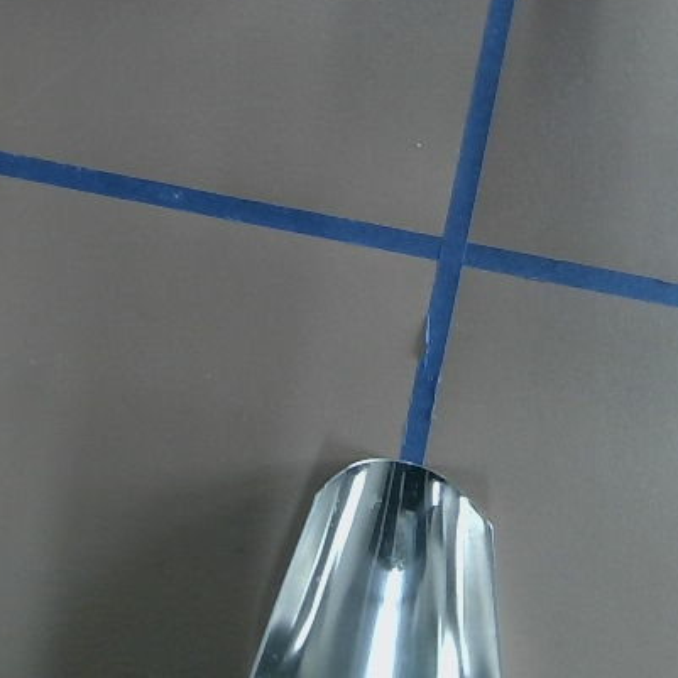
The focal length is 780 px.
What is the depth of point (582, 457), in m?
0.323
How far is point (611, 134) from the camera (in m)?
0.329
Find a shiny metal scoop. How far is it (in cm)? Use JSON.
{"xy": [386, 594], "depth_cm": 30.3}
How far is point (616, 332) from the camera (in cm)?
32.5
